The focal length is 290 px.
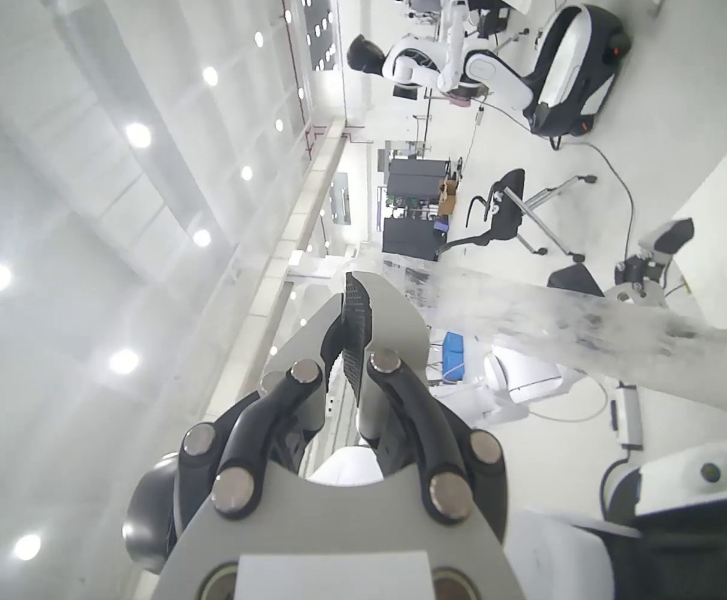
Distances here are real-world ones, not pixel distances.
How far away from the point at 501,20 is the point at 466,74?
244.0cm

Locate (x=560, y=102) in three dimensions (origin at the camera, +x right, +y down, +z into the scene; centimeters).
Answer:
(109.3, -109.0, 152.5)

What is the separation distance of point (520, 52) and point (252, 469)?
385.1 centimetres

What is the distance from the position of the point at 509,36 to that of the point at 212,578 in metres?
4.334

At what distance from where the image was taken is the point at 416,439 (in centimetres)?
7.2

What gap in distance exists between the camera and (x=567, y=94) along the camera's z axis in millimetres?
1490

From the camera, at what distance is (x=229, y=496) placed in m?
0.056

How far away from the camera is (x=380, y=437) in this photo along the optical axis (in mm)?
94

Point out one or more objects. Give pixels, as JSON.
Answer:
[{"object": "clear tape strip", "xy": [575, 331]}]

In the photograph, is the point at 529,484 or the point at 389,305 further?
the point at 529,484

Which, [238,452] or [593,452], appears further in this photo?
[593,452]

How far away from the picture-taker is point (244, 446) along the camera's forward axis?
0.213 feet

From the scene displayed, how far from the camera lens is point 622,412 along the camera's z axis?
1.261 meters

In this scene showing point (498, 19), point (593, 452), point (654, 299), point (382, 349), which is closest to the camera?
point (382, 349)

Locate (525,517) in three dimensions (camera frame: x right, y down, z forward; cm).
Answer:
(33.6, 45.0, 58.2)

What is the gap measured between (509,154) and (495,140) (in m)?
0.658

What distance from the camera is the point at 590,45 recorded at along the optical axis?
1.325 meters

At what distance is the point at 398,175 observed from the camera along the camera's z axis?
19.977 ft
